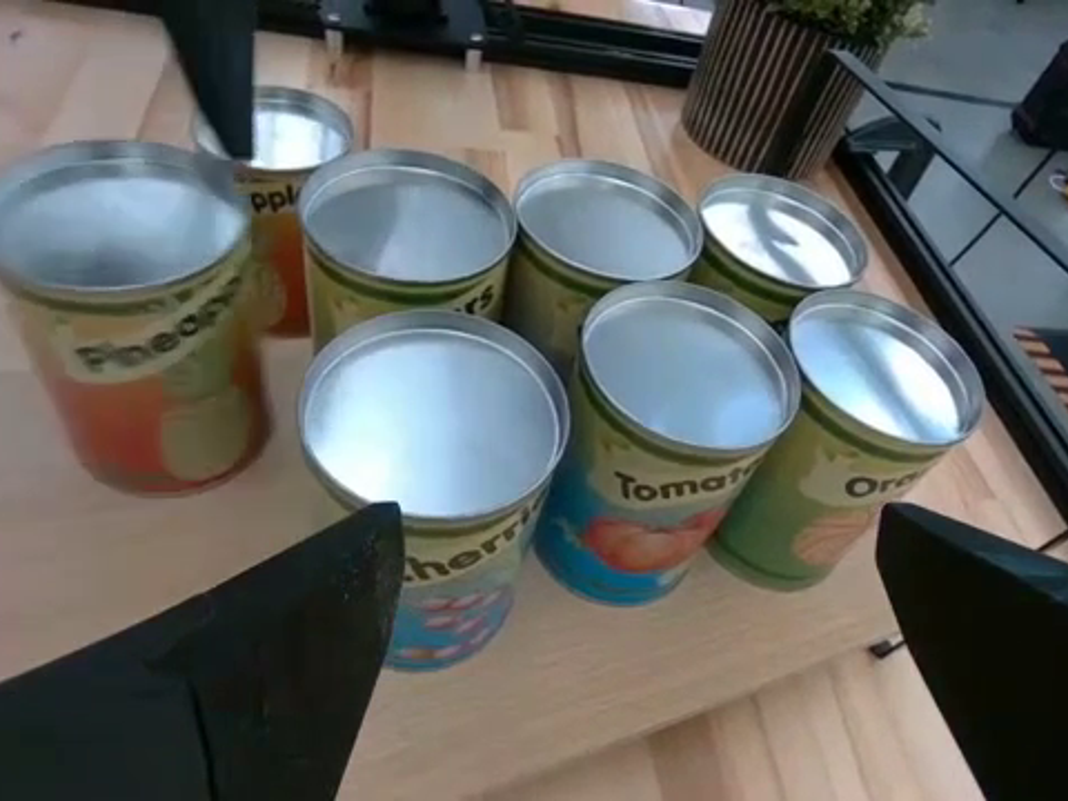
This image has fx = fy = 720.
[request] What's your best estimate of how long the orange pineapple-labelled can is? [inches] Number only.
[reply] 4.6
[request] Measure the width of the orange pineapple-labelled can from the image. [inches] Number only.
[reply] 2.7
[request] What's the distance from my viewpoint to the orange pineapple-labelled can? [inches] Number only.
[reply] 7.7
